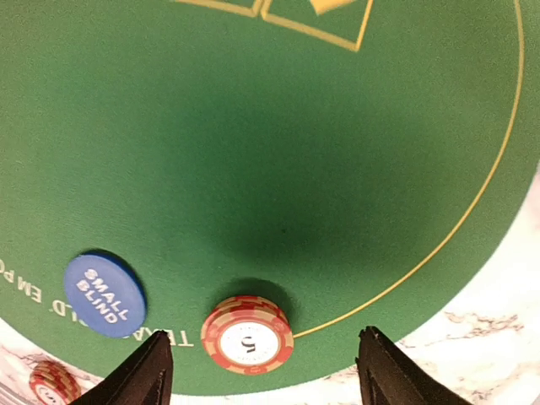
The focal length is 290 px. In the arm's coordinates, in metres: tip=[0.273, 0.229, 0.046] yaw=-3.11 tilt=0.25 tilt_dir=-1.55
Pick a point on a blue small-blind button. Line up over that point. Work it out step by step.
Blue small-blind button: at (103, 293)
Where the gripper would land: (265, 311)
Offset right in the picture ≈ -0.081 m
Offset up in the picture ≈ 0.001 m
Picture right, in the arm's axes = (cos(yaw), sin(yaw)) = (cos(-3.11), sin(-3.11)) = (-1.000, -0.032)
Picture up, in the arm's axes = (-sin(yaw), cos(yaw)) = (0.032, -1.000)
Move = offset right * picture right + offset up * picture up = -0.081 * (-1.000, -0.032) + 0.001 * (0.032, -1.000) = (0.081, 0.002) m
New position = tip + move = (0.273, 0.229) + (0.081, 0.002) = (0.354, 0.231) m
Distance to move = sqrt(0.081^2 + 0.002^2) = 0.081 m
Lined up before moving (within 0.02 m)? 0.081 >= 0.02, so no
